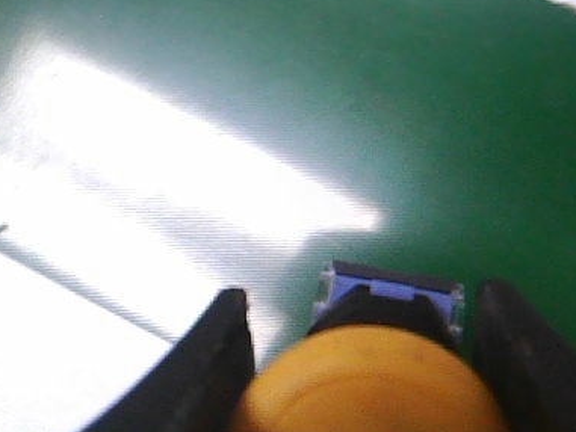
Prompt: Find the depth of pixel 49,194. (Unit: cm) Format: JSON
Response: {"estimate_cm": 24.1}

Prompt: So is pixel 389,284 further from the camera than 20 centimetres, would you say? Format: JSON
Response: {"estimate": false}

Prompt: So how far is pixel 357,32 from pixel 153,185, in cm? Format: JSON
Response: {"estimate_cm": 8.0}

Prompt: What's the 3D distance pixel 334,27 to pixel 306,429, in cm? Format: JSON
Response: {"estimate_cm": 17.0}

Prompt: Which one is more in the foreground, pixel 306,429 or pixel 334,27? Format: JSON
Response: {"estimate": "pixel 306,429"}

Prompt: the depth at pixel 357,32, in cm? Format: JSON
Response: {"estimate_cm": 23.3}

